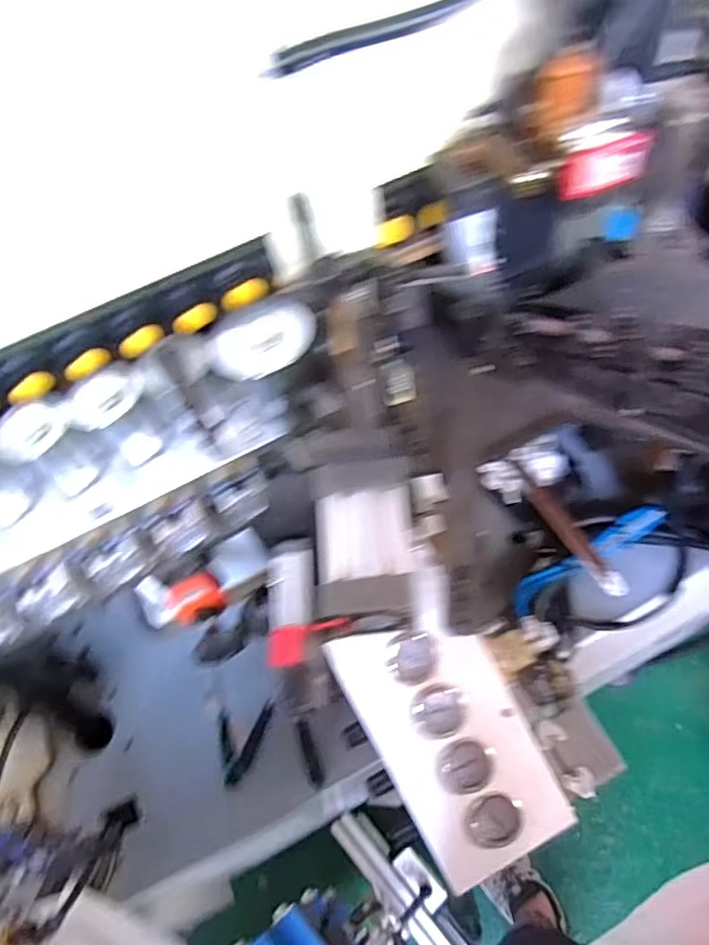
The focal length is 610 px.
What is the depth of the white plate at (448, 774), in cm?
66.0
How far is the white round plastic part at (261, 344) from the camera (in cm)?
61.9
